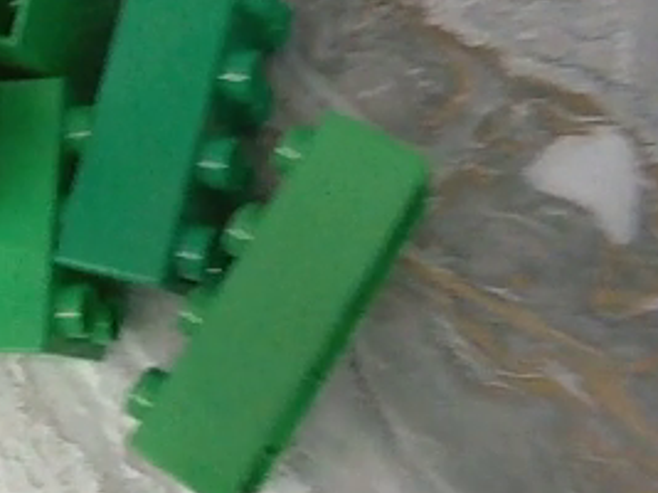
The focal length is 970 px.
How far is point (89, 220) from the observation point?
0.158 m

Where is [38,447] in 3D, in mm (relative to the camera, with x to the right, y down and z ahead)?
(-57, 39, 184)

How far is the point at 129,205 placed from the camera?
6.21 inches

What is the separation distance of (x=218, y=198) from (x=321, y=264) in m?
0.027

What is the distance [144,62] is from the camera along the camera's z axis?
162 mm

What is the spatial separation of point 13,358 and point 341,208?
7.8 cm

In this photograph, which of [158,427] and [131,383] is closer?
[158,427]

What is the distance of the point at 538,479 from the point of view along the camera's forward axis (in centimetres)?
17.6

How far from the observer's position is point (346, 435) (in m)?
0.179

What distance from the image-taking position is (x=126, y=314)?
186 millimetres

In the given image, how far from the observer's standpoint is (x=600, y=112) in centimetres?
18.5

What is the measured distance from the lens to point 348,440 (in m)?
0.179

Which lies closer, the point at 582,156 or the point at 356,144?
the point at 356,144

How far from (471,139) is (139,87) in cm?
6.5

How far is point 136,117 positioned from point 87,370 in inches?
2.15

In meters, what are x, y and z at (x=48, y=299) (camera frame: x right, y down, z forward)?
(-0.047, 0.009, 0.156)

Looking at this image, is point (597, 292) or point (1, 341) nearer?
point (1, 341)

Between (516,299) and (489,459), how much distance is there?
2.9 centimetres

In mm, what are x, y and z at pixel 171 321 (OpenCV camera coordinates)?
(-31, 14, 185)

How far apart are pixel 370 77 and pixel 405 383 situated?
59mm

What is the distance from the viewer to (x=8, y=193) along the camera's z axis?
0.518 feet
